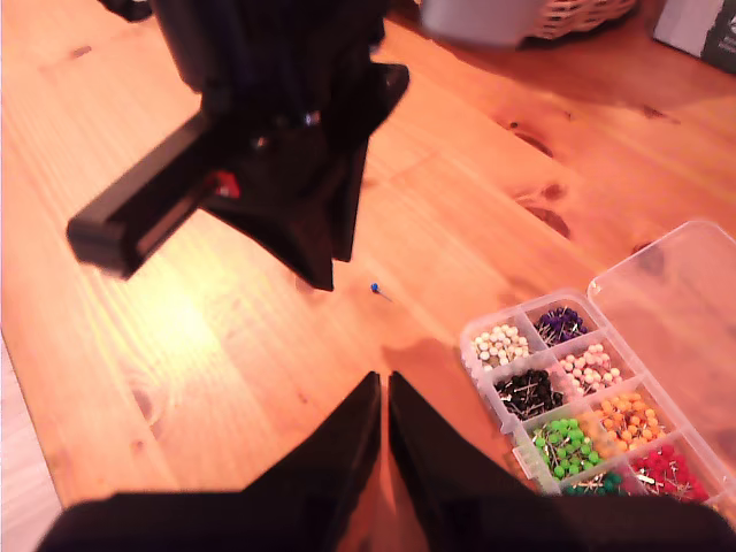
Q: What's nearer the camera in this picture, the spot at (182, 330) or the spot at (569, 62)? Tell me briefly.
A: The spot at (182, 330), by the look of it.
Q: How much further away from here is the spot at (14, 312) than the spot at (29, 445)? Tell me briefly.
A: Estimated 4.7cm.
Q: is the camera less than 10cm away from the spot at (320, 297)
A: Nope.
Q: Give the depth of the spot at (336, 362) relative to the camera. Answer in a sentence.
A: That's 25.1cm.
